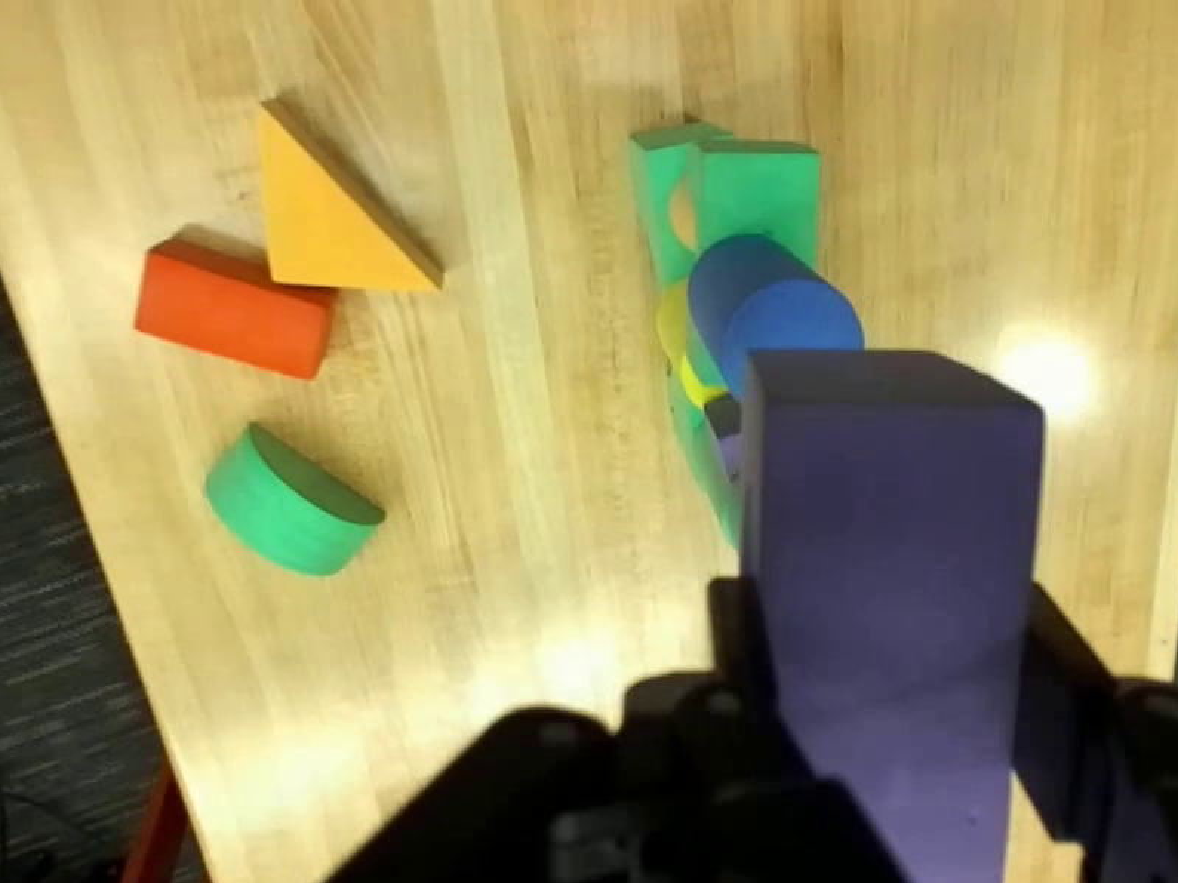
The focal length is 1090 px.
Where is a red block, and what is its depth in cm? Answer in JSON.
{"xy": [215, 305], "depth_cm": 47.1}
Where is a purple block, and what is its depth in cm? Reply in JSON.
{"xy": [894, 442], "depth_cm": 14.9}
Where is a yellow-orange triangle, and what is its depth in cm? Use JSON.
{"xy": [340, 246], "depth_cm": 47.1}
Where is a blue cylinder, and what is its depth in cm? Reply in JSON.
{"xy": [762, 301], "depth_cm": 27.5}
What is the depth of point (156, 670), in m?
0.578
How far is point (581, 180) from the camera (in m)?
0.512
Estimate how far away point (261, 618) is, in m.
0.575
